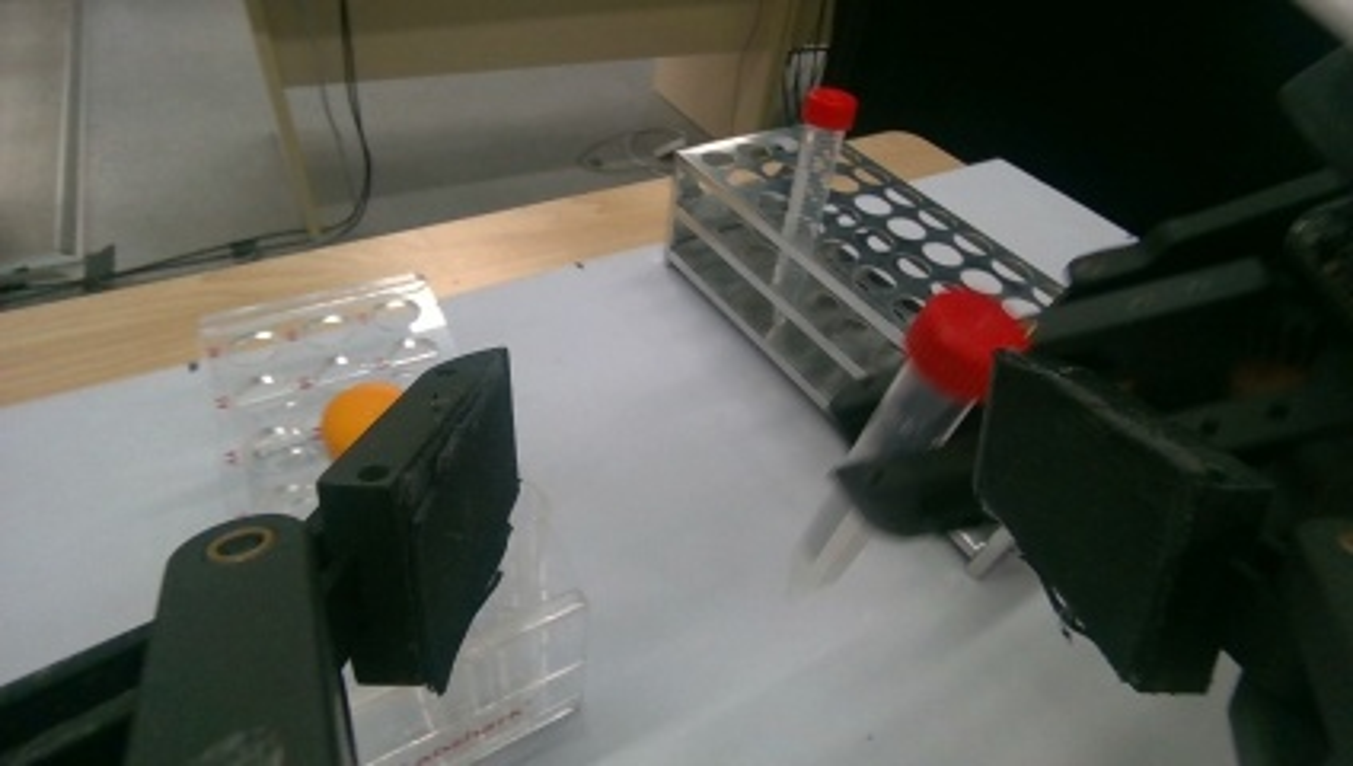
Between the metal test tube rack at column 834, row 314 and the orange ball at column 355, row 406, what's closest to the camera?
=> the orange ball
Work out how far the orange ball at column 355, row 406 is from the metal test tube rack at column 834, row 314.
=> 22.4 cm
